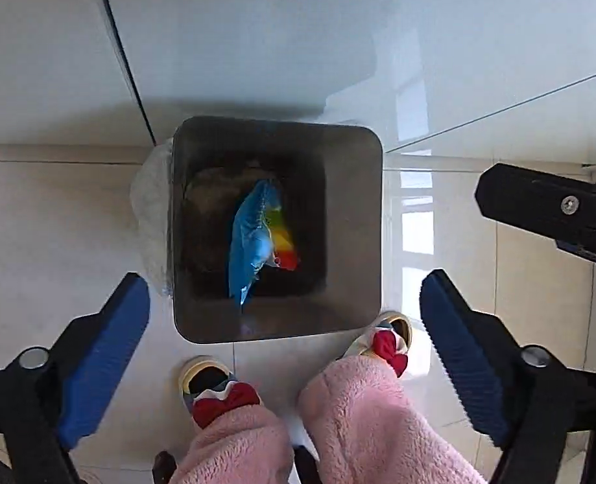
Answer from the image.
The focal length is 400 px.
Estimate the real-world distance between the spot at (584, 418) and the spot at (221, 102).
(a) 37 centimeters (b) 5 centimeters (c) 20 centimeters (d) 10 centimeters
a
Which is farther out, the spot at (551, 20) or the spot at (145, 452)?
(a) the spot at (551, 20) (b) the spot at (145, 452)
b
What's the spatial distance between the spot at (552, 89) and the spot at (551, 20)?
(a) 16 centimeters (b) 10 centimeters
a
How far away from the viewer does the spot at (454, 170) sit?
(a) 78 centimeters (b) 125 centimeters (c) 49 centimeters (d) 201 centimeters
a
